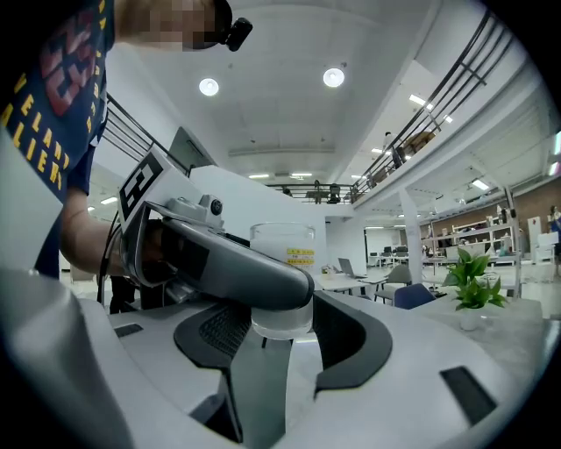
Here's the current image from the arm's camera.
Question: If I'm looking through this camera, how far away is pixel x=389, y=231?
Answer: 7.00 m

Question: I want to know how far pixel x=392, y=152 is from pixel x=323, y=140.
Answer: 3.58 m

Question: How far does the camera sit from pixel x=392, y=152?
Answer: 2.61 m

Question: Straight-line distance, pixel x=317, y=136 to pixel x=362, y=138?
Answer: 2.22 m

Question: i need the depth for pixel x=284, y=217
Answer: 3.27 m

Question: How far away does pixel x=317, y=136 sit from the point where this was shot?
Answer: 5.31 m

Question: Camera distance of pixel x=362, y=138?
Answer: 3.76 m

Question: What's the z-distance of pixel x=323, y=140 from the camera?
Answer: 5.40 m

